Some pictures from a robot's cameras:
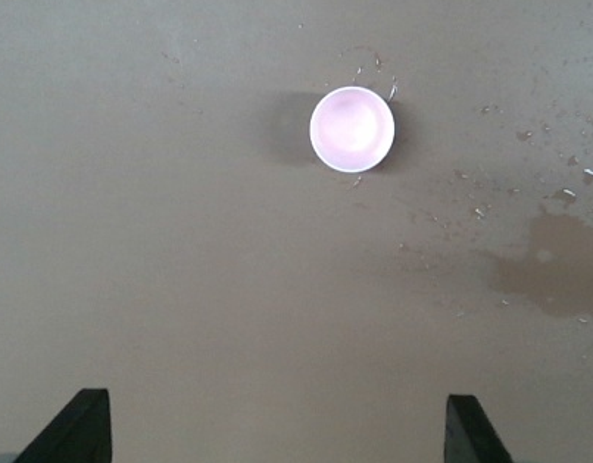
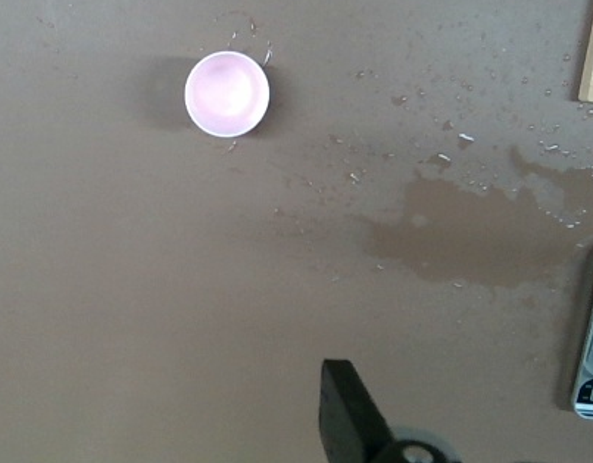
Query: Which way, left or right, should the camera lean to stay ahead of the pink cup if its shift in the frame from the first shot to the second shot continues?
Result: left
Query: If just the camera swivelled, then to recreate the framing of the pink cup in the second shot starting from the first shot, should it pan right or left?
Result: right
